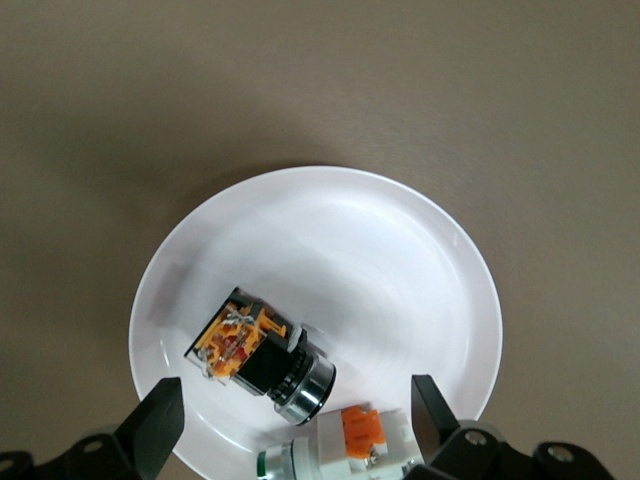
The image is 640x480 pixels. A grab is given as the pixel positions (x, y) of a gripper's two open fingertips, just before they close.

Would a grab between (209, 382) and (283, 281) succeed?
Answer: Yes

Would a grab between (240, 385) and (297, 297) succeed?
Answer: Yes

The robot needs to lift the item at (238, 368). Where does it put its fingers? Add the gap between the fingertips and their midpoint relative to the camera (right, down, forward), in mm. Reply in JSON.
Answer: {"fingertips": [[201, 293], [336, 383]], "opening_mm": 85, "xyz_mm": [-26, 51, 199]}

